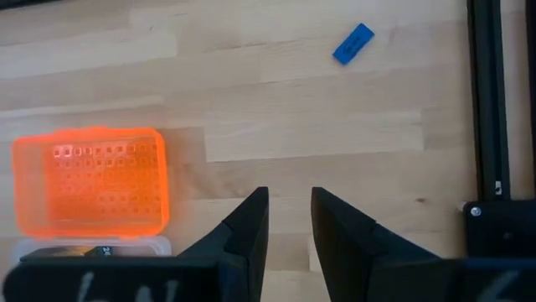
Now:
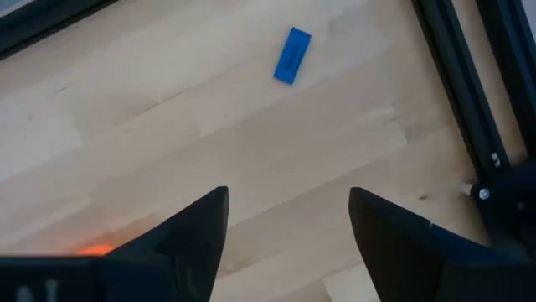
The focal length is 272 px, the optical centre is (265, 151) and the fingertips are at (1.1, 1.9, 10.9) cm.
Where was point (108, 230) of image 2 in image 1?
[165, 126]
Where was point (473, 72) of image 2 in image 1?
[502, 108]
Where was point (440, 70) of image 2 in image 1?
[474, 96]
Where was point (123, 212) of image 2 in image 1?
[181, 117]
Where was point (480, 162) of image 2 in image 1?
[483, 185]
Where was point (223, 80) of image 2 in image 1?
[293, 45]
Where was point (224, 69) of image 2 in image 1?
[297, 37]
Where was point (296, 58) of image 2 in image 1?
[355, 46]
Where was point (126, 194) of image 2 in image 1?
[189, 104]
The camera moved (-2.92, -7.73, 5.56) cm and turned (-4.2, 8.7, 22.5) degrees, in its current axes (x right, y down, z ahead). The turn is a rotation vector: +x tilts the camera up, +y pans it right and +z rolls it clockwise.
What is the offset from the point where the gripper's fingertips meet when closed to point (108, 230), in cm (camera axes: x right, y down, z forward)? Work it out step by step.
In image 1: (165, 126)
Lens distortion: small
With the camera's turn undone = (165, 126) rotated by (4.2, -8.7, -22.5) degrees = (109, 156)
Disparity in y = 156 - 230 = -74 px
Pixels from centre = 156 - 151 = 5 px
Depth = (focal length * move down - pixels from centre * move ahead) / disparity = (272 * (-7.73) - 5 * 5.56) / (-74) = (-2102.56 - 27.8) / (-74) = -2130.36 / (-74) = 28.8 cm
Right of the camera ~ -16.8 cm
Down from the camera ~ 8.4 cm
Offset = (right, down, depth) - fingertips = (-16.8, 8.4, 28.8) - (1.1, 1.9, 10.9) = (-17.9, 6.5, 17.9) cm
Would closing now pinch that exact spot? no
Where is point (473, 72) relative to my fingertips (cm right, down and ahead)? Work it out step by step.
In image 1: (502, 108)
Lens distortion: small
With the camera's turn undone = (502, 108) rotated by (4.2, -8.7, -22.5) degrees = (409, 20)
Disparity in x = 409 - 473 = -64 px
Pixels from centre = 409 - 265 = 144 px
Depth = (focal length * move right - pixels from centre * move ahead) / disparity = (272 * (-2.92) - 144 * 5.56) / (-64) = (-794.24 - 800.64) / (-64) = -1594.88 / (-64) = 24.9 cm
Right of the camera ~ 19.3 cm
Down from the camera ~ -7.3 cm
Offset = (right, down, depth) - fingertips = (19.3, -7.3, 24.9) - (1.1, 1.9, 10.9) = (18.2, -9.2, 14.0) cm
Would closing now pinch that exact spot? no
